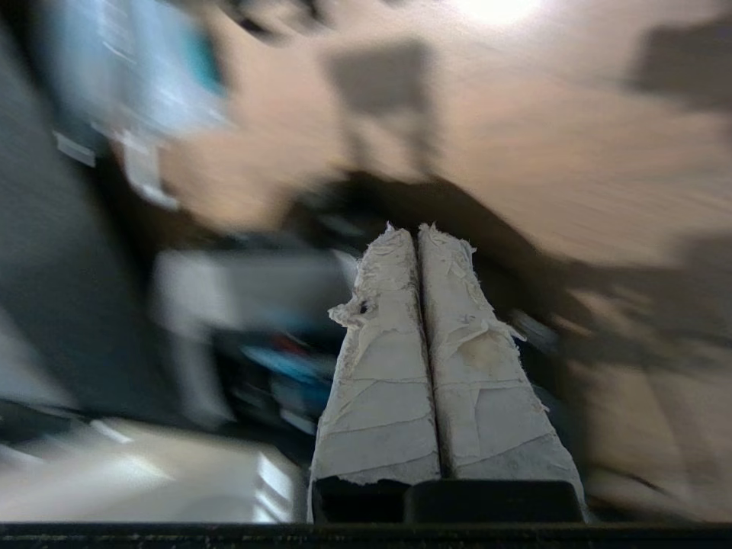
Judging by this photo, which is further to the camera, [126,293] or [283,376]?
[126,293]

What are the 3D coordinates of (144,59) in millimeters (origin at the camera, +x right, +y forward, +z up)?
(-316, 699, 306)

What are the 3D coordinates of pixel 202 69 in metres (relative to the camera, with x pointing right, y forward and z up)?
(-0.228, 0.684, 0.285)

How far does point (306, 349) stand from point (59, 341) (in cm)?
44.6

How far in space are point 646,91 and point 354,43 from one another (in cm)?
34.9

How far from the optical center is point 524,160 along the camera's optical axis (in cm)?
62.3

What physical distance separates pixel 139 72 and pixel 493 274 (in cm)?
59.3

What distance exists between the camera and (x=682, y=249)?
60.9cm

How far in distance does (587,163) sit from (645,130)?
0.233 ft

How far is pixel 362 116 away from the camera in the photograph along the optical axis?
2.206 feet

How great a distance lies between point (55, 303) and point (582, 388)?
2.754 feet

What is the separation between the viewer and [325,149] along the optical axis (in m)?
0.722

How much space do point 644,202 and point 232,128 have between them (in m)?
0.590

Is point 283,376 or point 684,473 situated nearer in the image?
point 283,376

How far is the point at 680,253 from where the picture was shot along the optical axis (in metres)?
0.613

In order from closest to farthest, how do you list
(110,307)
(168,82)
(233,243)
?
(233,243) < (168,82) < (110,307)

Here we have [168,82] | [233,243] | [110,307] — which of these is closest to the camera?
[233,243]

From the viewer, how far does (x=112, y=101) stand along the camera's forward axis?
75.9cm

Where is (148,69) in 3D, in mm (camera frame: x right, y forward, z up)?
(-315, 710, 296)

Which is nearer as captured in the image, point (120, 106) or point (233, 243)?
point (233, 243)

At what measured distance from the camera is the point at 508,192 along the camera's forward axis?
653 millimetres

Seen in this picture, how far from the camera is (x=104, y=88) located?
750 mm

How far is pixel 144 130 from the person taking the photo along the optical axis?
792mm
